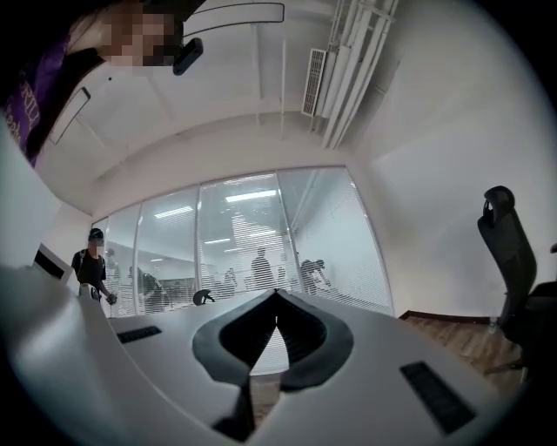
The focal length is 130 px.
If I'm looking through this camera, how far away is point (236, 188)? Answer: 162 centimetres
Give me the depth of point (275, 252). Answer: 137 centimetres
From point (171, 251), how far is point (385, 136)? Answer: 302 centimetres
